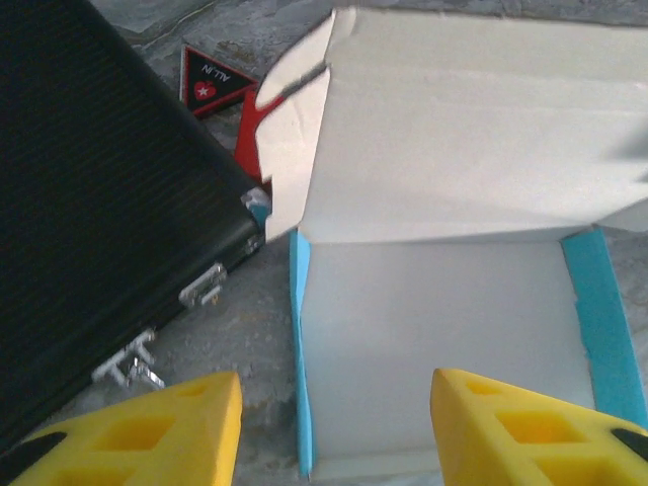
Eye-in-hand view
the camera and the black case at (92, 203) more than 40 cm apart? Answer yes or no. No.
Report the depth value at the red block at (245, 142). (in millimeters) 242
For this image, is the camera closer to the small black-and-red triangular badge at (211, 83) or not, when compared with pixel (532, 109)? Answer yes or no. No.
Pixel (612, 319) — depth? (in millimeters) 254
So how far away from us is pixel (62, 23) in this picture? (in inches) 8.1
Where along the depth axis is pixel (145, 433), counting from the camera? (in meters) 0.072
